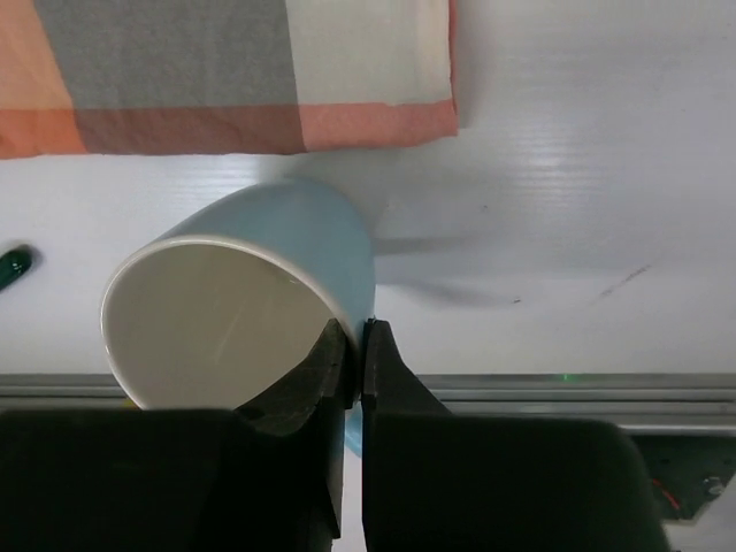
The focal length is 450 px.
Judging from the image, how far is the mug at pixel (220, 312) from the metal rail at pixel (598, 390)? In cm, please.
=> 23.8 cm
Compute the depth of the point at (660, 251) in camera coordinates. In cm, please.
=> 22.4 cm
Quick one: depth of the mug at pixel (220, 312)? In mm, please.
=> 179 mm
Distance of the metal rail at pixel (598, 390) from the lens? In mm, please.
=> 287 mm
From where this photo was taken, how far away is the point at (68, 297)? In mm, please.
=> 272 mm
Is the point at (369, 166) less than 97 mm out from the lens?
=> no
